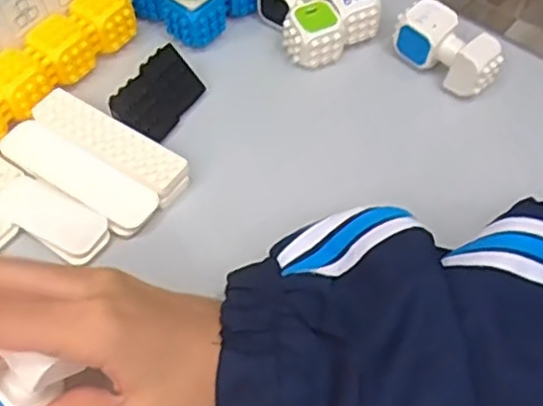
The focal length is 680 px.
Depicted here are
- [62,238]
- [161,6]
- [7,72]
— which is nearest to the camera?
[62,238]

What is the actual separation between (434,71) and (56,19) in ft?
0.80

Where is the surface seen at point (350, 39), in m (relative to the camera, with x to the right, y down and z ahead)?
(0.052, -0.107, 0.447)

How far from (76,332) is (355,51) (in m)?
0.28

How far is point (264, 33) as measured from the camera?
18.22 inches

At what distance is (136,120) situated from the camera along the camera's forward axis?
0.40m

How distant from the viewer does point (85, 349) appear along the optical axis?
26.4 centimetres

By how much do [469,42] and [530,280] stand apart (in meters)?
0.18

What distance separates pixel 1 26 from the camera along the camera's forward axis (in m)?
0.41

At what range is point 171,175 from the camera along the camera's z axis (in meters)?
0.38

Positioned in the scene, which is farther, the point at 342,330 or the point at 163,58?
the point at 163,58

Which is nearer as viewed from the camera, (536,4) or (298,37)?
(298,37)

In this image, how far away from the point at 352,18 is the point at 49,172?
212mm

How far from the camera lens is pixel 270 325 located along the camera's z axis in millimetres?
295

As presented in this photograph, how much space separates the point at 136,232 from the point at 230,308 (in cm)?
9.7

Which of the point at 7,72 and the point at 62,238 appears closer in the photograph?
the point at 62,238

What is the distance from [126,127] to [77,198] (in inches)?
1.97

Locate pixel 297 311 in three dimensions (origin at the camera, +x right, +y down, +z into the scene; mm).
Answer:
(11, 47, 297)

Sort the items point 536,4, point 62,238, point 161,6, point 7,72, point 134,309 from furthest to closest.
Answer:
point 536,4, point 161,6, point 7,72, point 62,238, point 134,309

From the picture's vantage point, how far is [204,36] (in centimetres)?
44.6

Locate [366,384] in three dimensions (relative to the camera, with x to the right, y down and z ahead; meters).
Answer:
(0.039, 0.075, 0.279)

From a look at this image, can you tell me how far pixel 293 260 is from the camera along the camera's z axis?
1.119ft

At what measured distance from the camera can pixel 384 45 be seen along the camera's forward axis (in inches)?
17.82
